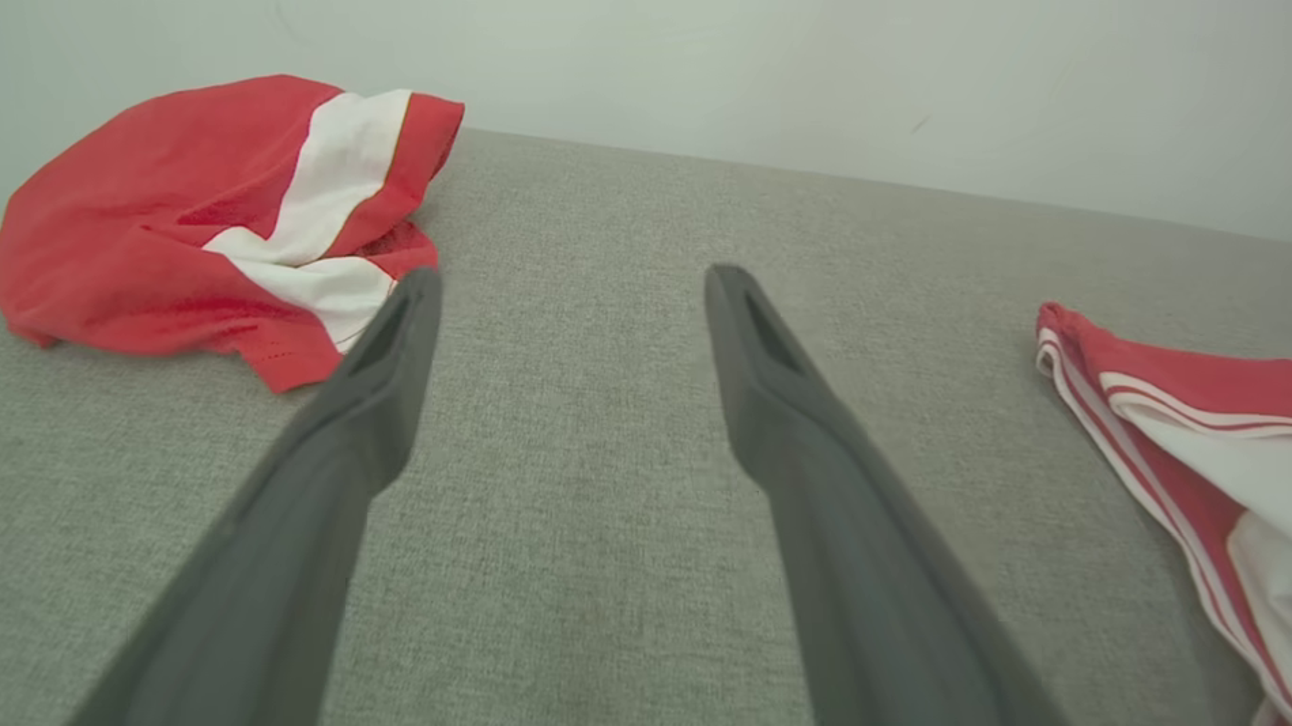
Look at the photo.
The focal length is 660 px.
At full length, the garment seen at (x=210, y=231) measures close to 0.195 m.
